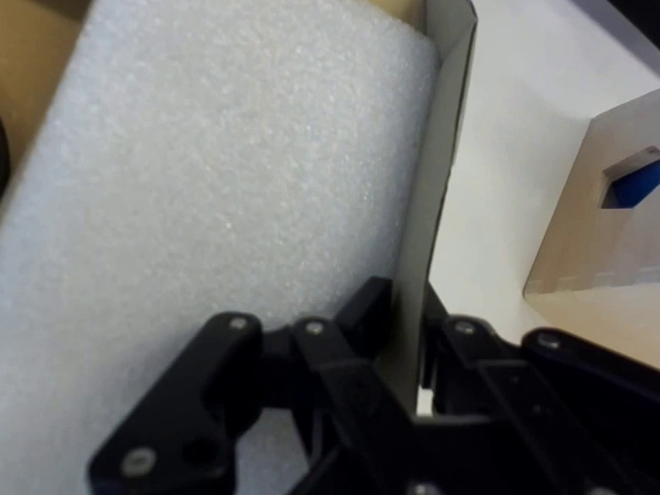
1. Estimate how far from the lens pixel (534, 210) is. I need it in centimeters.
29.4 cm
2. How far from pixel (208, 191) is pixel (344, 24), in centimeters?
9.4 cm
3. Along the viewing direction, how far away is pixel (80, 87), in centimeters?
16.4 cm
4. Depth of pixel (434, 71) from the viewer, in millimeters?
220 mm
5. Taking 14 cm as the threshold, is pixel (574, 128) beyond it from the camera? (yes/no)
Yes
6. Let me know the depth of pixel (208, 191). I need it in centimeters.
17.2 cm
